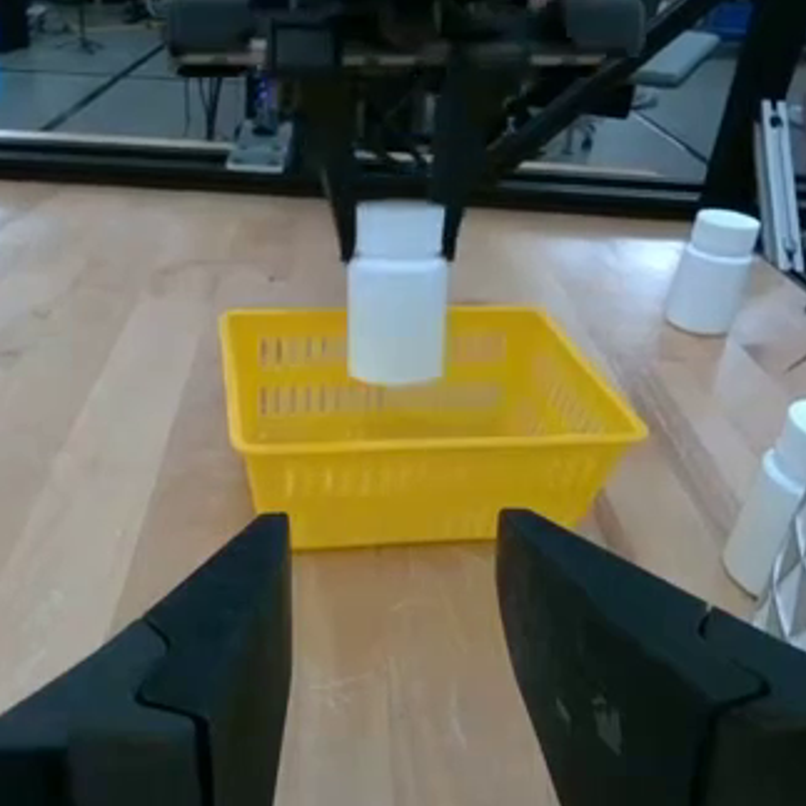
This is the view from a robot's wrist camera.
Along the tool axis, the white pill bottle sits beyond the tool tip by 219 mm.
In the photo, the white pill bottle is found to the right of the gripper.
